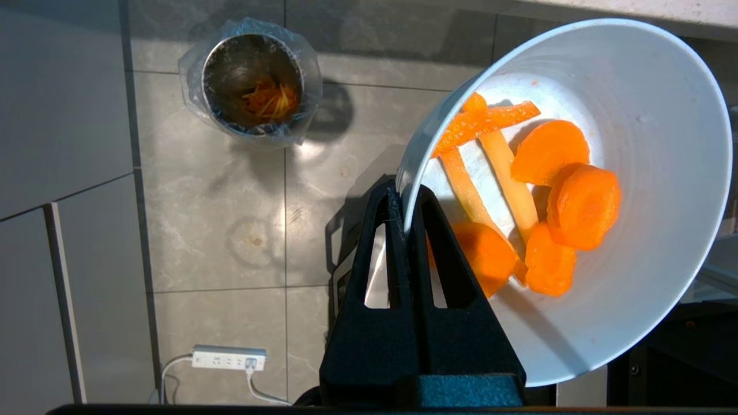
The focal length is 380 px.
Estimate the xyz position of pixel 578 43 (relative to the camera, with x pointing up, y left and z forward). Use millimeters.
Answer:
(50, -60, 109)

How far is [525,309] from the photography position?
153 millimetres

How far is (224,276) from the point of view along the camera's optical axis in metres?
1.081

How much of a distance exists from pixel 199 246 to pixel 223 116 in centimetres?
45.4

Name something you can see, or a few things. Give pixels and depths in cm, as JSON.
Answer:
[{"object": "scraps", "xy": [554, 196], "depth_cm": 13.5}, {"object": "dish", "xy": [652, 104], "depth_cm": 12.0}, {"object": "power strip", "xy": [228, 357], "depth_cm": 111.3}, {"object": "trash bin", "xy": [254, 86], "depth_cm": 92.2}]

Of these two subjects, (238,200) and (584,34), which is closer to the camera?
(584,34)

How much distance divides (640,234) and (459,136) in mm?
82

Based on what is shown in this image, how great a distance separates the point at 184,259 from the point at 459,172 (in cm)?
107.6

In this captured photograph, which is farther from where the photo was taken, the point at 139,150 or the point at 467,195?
the point at 139,150

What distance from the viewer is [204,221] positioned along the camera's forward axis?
1028 mm

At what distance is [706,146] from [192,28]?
1.044 metres

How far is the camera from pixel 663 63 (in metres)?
0.107

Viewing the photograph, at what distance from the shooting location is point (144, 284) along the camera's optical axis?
3.077 ft

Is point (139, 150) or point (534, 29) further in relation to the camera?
point (534, 29)

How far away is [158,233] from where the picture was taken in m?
1.010

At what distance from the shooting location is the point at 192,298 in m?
1.078

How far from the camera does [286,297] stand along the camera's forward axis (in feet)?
3.738

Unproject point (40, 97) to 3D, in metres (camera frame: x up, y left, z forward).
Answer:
(0.169, 0.487, 0.543)
